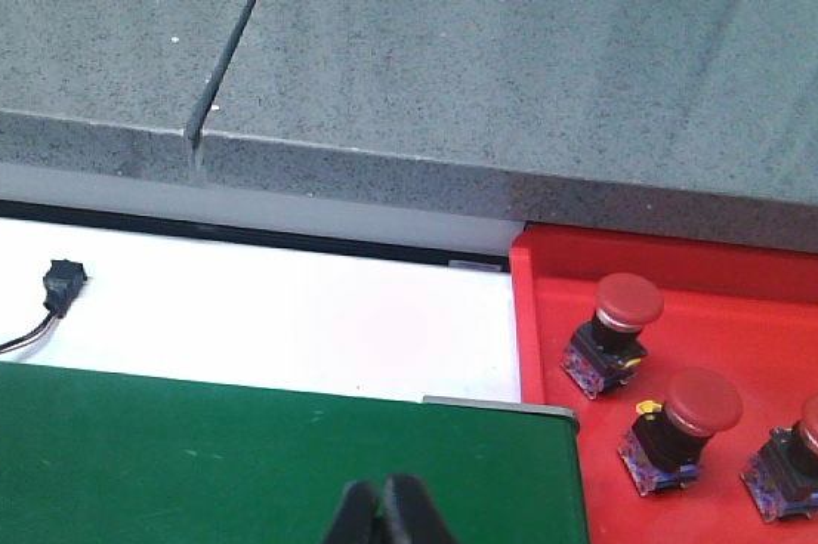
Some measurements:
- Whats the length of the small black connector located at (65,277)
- Around 3.7 centimetres, longest side.
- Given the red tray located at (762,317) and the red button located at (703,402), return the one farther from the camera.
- That would be the red tray.
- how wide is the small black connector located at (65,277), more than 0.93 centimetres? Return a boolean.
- True
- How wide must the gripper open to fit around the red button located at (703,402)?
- It's about 3.7 centimetres across.
